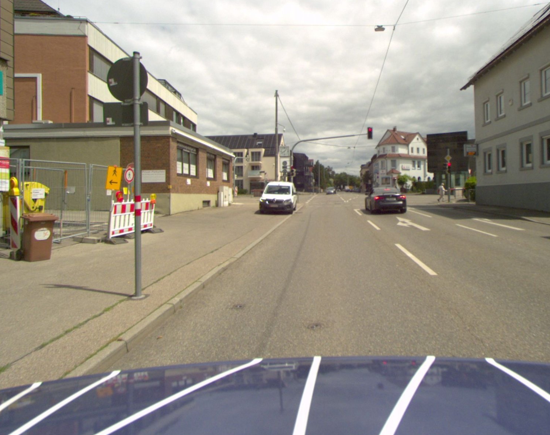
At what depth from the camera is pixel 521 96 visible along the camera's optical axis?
15.1 m

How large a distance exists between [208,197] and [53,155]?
8.12 m

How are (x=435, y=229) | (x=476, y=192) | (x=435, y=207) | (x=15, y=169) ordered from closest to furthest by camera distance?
(x=15, y=169) < (x=435, y=229) < (x=435, y=207) < (x=476, y=192)

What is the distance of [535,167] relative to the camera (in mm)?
14362

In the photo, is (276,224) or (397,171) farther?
(397,171)

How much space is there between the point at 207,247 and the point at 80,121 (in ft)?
52.8

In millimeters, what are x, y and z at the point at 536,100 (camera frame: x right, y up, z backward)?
(12372, 5481, -13879)

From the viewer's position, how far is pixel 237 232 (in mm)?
12388

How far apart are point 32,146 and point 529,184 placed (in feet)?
80.4

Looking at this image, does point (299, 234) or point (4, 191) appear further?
point (299, 234)

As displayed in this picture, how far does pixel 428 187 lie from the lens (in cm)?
5663

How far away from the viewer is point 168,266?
7221mm

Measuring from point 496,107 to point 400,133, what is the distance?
54054 mm

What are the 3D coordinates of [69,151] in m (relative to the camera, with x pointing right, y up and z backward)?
(-9.89, 3.34, -17.82)

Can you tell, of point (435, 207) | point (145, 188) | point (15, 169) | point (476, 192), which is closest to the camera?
point (15, 169)

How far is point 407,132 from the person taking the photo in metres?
69.8

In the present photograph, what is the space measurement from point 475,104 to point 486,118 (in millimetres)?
1693

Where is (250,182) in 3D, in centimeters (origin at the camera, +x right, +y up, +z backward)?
(-438, 706, -6767)

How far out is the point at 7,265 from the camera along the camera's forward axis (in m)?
7.43

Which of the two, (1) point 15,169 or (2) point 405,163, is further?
(2) point 405,163

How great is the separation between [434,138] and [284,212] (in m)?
42.7

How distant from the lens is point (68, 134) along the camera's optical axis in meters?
17.7

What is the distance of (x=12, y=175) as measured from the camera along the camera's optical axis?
729 cm
